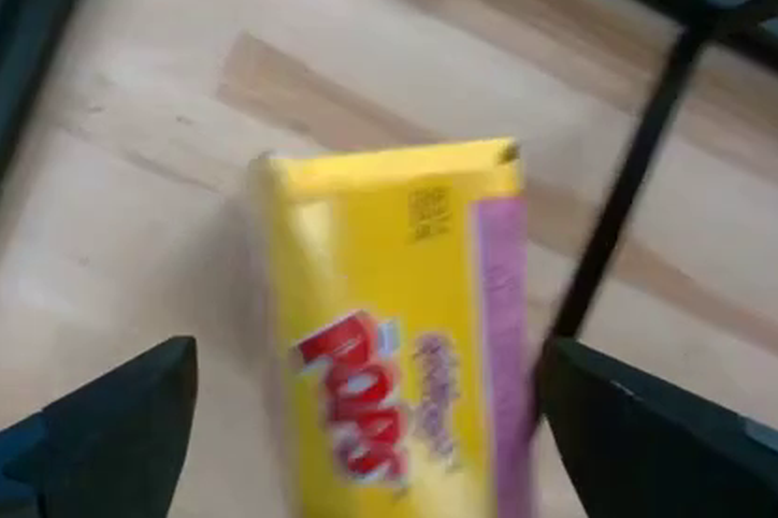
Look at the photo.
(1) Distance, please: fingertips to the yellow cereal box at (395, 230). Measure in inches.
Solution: ~1.2 inches
